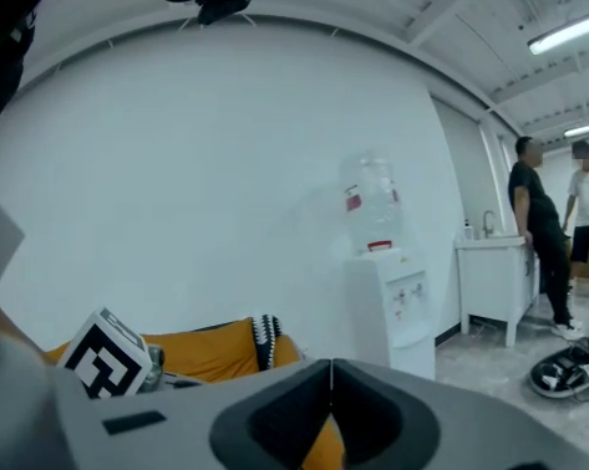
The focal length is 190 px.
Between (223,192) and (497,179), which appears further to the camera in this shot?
(497,179)

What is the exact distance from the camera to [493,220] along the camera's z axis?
1099 millimetres

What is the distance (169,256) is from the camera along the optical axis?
0.816 meters

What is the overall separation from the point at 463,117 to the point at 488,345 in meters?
2.595

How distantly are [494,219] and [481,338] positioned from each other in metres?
1.062

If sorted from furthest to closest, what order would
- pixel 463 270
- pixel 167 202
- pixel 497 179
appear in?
pixel 497 179 → pixel 463 270 → pixel 167 202

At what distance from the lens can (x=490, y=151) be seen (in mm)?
1656

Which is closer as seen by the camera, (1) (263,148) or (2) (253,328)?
(2) (253,328)

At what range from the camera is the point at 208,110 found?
0.919 m

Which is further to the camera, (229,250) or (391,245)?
(229,250)

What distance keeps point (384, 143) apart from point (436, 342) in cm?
148.9

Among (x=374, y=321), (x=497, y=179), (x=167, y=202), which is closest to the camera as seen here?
(x=374, y=321)

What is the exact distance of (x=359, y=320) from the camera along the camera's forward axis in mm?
820

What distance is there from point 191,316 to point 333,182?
965mm

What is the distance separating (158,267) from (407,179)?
148.4 centimetres

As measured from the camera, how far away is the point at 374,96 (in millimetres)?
1131

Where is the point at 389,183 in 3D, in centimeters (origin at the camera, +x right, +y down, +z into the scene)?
(39.4, -23.2, 73.2)

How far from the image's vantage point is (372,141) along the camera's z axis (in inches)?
42.23

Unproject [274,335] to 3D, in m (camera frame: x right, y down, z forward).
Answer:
(-0.104, 0.450, 0.789)

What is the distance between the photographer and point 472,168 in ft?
4.848

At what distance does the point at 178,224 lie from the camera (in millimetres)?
839

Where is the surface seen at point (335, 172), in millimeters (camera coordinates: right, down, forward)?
(214, -347, 998)

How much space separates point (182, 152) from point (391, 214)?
1.022 m
